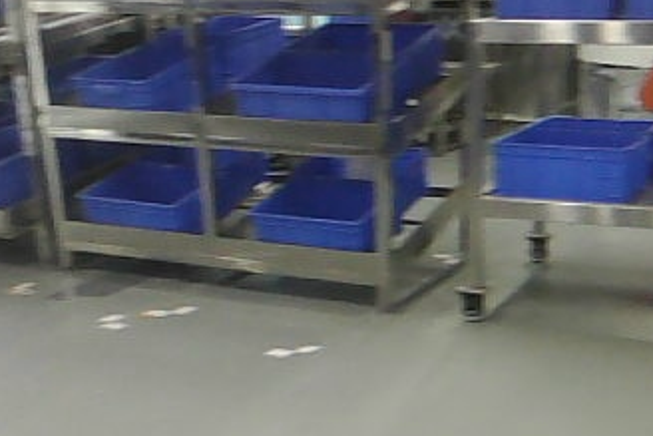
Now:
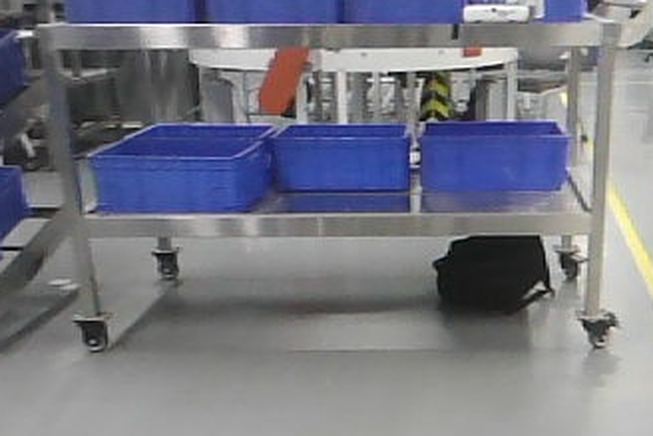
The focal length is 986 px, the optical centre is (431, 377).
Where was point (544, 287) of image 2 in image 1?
out of view
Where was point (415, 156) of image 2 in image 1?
out of view
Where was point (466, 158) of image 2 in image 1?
out of view
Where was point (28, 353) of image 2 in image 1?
[416, 315]
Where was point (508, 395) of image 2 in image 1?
out of view
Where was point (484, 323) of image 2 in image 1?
out of view
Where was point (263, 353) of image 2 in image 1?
[626, 339]
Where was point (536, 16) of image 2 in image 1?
out of view
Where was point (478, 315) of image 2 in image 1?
out of view
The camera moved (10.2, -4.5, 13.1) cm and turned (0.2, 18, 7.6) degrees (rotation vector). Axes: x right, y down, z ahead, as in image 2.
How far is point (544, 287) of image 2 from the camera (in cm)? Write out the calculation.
Match in image 1: out of view, so can't triangulate
Depth ~ 309.8 cm
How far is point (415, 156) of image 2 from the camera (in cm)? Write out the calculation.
Match in image 1: out of view, so can't triangulate
Depth ~ 328.4 cm
